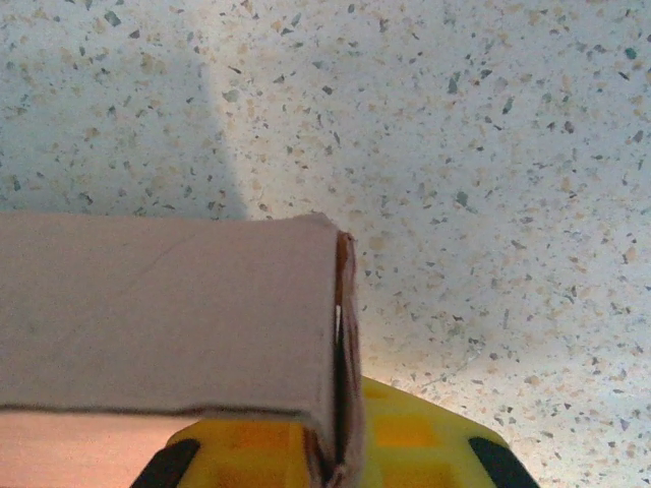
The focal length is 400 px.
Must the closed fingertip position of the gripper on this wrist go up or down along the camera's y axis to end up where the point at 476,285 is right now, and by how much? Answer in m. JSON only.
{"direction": "up", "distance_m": 0.024}

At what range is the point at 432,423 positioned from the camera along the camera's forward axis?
0.221 feet

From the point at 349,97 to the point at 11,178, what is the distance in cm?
10.4

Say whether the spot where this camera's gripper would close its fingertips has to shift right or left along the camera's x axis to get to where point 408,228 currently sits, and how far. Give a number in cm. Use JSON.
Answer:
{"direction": "right", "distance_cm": 2.2}

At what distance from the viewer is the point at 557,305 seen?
11.5 centimetres

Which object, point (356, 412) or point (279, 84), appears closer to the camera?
point (356, 412)

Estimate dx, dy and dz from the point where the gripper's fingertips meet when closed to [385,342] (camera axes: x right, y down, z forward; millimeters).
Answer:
(16, -7, 25)

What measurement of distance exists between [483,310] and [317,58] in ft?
0.28

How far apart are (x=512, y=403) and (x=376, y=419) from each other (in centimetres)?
6.8

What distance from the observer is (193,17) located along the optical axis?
111mm

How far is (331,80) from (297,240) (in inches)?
1.85

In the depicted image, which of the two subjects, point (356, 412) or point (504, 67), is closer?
point (356, 412)

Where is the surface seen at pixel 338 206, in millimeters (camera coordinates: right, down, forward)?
(3, -12, 115)

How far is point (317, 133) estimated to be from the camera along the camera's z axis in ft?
0.37

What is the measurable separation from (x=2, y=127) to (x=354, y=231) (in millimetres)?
109

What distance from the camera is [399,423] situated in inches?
2.79

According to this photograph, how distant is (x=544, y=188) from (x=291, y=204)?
0.236 feet

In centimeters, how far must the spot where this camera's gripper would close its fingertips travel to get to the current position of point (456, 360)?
4.4

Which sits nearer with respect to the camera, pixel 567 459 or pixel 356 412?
pixel 356 412

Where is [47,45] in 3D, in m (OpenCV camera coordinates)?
(-0.081, -0.059, 0.114)

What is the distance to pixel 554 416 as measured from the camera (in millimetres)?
118

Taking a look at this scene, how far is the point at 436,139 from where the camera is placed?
0.366ft

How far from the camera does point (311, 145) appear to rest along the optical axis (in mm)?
113

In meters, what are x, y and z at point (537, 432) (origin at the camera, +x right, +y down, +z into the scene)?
(0.063, 0.056, 0.119)

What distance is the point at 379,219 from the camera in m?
0.12
